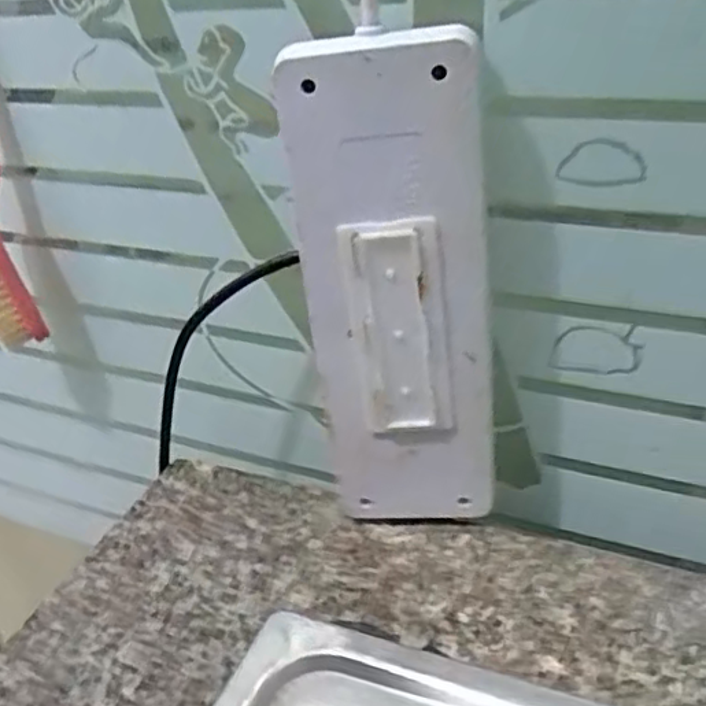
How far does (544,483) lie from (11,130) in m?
0.344

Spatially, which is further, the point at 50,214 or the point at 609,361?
the point at 50,214

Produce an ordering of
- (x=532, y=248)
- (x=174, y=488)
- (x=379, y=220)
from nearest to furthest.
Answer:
(x=379, y=220), (x=532, y=248), (x=174, y=488)

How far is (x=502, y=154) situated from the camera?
30.9cm

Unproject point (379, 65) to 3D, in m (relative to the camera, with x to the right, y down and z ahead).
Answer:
(0.009, -0.100, 0.272)

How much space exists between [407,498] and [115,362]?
0.223 m

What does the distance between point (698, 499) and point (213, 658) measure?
0.762 ft

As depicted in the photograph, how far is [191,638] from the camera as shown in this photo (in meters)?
0.339

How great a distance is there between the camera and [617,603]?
334 mm

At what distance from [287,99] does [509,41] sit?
0.094 meters

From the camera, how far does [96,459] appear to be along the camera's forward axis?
0.564m

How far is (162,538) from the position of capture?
39.6 cm

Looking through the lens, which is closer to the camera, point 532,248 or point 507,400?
point 532,248

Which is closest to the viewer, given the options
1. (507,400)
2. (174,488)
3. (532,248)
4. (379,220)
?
(379,220)

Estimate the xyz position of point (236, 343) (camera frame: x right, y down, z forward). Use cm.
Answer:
(-6.6, -0.5, 44.2)

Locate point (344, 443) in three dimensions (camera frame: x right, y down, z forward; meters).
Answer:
(-0.004, 0.042, 0.362)

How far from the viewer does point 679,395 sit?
0.345 m

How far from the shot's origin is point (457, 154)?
0.994 feet

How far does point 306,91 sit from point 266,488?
0.217 metres

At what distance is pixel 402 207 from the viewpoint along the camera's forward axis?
12.04 inches

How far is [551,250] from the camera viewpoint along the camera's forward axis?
0.336 meters

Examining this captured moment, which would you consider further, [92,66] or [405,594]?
[92,66]

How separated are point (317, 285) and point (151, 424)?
0.761 ft
